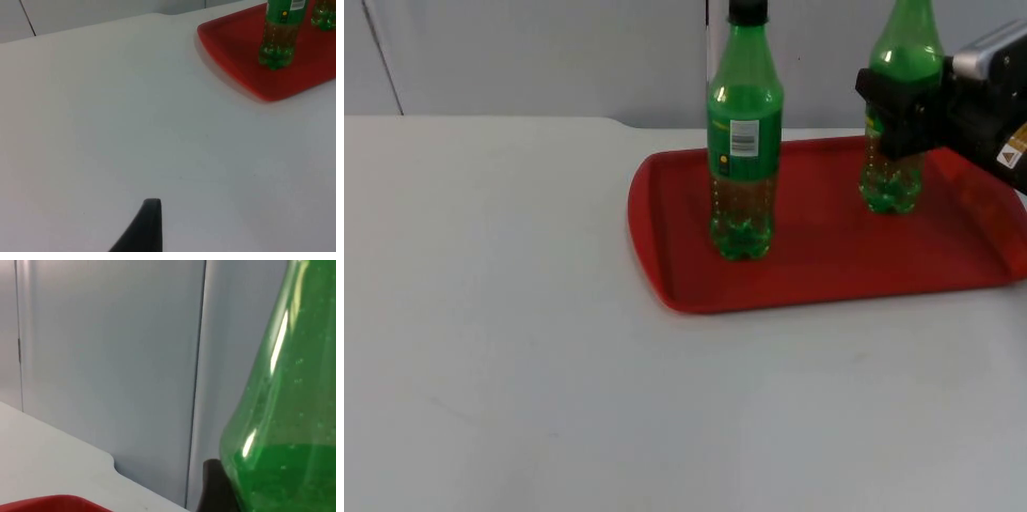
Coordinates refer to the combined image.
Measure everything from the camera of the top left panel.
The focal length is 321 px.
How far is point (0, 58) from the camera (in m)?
0.659
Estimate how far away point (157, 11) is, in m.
0.742
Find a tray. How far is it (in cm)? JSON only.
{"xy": [236, 58], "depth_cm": 60.8}
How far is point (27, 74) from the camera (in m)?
0.619
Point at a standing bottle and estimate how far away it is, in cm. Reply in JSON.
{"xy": [278, 36], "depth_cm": 53.4}
